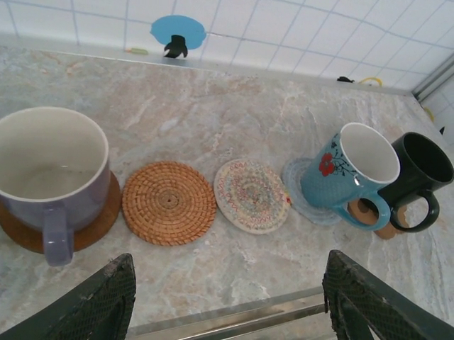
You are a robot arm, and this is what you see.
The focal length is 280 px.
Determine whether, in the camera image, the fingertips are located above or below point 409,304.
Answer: above
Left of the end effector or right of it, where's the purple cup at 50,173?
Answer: left
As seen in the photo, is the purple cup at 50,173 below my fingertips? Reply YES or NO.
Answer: NO
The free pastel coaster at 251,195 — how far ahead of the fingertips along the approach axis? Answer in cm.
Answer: 23.3
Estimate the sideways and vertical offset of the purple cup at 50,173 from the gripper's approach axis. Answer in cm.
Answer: 17.9 to the left; 5.6 down
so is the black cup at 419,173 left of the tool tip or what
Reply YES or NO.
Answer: NO
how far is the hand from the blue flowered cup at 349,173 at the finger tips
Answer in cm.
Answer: 24.2
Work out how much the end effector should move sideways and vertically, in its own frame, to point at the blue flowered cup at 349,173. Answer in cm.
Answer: 13.0 to the right; 6.6 down
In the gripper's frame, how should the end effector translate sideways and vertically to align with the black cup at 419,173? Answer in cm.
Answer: 23.4 to the right; 8.4 down
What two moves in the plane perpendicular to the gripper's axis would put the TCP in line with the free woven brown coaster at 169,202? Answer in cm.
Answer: 6.6 to the left; 10.5 down
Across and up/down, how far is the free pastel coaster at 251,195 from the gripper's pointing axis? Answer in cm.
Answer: 3.0 to the right; 11.8 down
